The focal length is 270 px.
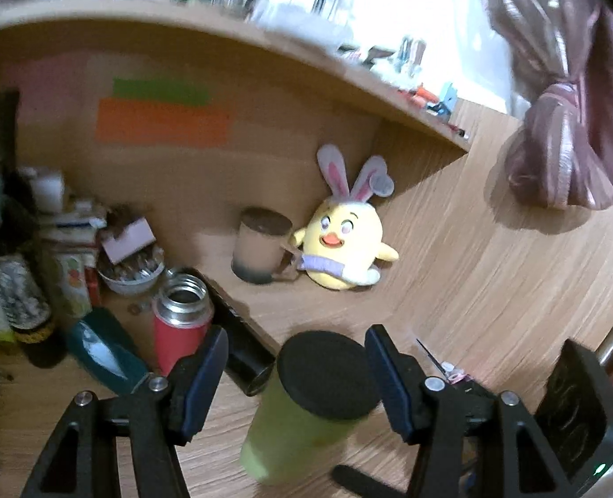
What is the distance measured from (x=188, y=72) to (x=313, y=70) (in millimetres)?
210

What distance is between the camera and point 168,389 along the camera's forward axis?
6.7 cm

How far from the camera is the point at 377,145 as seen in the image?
55.8cm

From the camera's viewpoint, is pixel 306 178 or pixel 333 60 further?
pixel 306 178

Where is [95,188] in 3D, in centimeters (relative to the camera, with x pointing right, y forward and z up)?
(-30.9, 30.7, 9.5)

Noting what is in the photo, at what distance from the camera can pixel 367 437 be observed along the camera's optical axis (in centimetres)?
27.7

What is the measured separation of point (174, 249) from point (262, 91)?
0.31 meters

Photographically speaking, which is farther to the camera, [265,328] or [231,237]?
[231,237]

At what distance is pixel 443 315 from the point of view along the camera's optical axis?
0.46 meters

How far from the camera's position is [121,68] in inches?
9.41

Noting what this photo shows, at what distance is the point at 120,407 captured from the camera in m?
0.06

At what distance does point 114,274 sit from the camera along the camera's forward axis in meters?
0.30

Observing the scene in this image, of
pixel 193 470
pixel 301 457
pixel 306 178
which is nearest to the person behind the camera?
pixel 301 457

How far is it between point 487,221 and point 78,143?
640mm

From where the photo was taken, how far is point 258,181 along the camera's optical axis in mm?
474

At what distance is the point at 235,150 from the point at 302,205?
197 mm

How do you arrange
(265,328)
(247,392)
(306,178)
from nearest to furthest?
(247,392) → (265,328) → (306,178)

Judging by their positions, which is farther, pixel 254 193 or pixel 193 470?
pixel 254 193

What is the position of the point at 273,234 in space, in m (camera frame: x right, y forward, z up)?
(-0.054, 0.438, 0.023)

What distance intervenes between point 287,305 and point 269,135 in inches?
11.65

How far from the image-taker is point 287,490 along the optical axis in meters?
0.19

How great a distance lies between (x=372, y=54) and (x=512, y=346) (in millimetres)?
468

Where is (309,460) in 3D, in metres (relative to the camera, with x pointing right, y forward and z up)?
(0.003, 0.144, -0.142)
